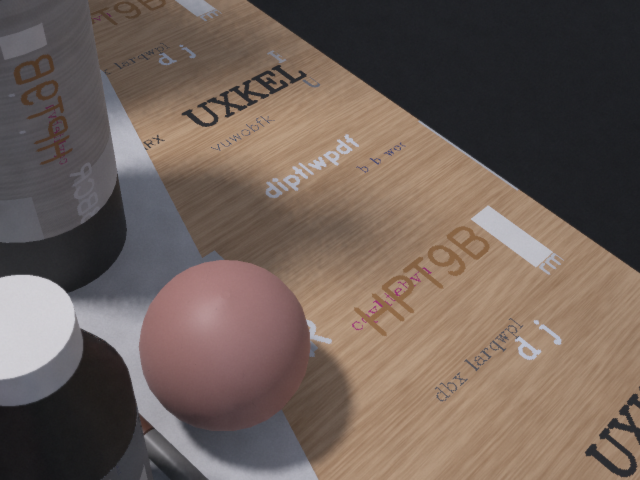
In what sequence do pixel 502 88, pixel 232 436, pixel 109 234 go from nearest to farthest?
pixel 232 436 < pixel 109 234 < pixel 502 88

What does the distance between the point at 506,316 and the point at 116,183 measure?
19.5cm

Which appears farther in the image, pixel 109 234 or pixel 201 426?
pixel 109 234

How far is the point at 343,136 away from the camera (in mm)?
425

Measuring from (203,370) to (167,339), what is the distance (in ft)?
0.06

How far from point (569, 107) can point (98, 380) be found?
1.77 metres

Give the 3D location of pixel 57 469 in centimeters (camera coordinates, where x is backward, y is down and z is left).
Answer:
(-18.9, 6.0, 6.9)

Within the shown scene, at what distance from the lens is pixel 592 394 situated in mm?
328

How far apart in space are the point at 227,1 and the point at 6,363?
0.39 m

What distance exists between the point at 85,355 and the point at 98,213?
0.14 meters

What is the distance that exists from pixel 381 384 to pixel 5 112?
188mm

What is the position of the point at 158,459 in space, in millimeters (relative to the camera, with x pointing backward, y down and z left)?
(-280, 85, 62)

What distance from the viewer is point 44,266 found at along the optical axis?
0.32 meters

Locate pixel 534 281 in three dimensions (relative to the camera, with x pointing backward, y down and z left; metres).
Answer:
(-0.368, 0.021, -0.109)

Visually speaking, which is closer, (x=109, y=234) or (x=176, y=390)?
(x=176, y=390)

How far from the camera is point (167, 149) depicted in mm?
405

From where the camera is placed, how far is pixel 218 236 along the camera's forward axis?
1.207 ft

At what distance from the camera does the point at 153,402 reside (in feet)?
1.00

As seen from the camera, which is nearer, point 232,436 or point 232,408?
point 232,408

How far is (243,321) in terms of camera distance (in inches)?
10.11

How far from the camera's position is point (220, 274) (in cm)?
26.9

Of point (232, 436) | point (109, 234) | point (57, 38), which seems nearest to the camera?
point (57, 38)

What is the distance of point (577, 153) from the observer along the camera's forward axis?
1681 mm
